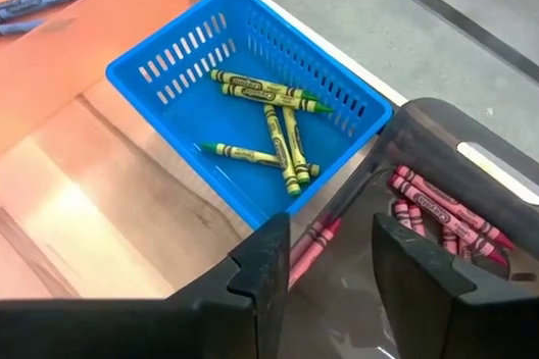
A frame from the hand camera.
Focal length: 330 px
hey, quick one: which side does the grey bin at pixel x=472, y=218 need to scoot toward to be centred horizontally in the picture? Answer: left
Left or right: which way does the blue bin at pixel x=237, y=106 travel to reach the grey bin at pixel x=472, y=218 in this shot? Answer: right
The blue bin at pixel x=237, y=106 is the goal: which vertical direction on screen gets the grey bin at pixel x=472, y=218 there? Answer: up
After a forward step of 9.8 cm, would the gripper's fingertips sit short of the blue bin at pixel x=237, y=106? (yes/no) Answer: Yes
